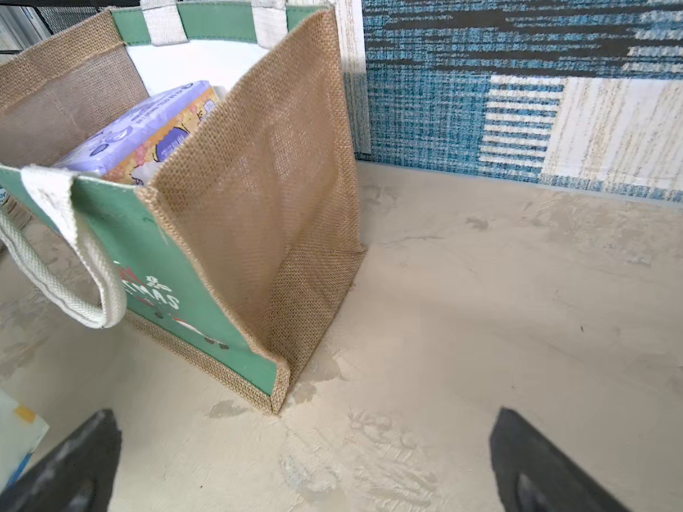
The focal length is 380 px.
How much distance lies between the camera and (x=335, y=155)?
1.037 ft

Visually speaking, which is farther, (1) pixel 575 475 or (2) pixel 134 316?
(2) pixel 134 316

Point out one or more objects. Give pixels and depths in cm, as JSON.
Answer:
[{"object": "white handle", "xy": [100, 275], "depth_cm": 20.3}]

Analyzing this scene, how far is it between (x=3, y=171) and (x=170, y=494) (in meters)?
0.245

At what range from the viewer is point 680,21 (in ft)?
1.081

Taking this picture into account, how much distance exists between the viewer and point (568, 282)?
367 millimetres

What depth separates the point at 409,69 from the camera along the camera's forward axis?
1.434 ft

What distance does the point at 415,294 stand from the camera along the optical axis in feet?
1.238

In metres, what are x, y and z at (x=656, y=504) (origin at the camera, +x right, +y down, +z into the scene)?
(0.193, 0.142, 0.269)

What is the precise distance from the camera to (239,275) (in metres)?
0.240

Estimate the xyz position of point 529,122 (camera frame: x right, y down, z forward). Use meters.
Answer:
(0.207, -0.140, 0.433)

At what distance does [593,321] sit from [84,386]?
46.2 centimetres

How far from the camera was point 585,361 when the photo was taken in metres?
0.324

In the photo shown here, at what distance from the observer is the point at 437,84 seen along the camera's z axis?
0.437 m

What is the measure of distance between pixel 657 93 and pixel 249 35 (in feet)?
1.238

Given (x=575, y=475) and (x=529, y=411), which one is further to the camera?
(x=529, y=411)

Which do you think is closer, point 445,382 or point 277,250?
point 277,250

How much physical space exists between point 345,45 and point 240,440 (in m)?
0.408
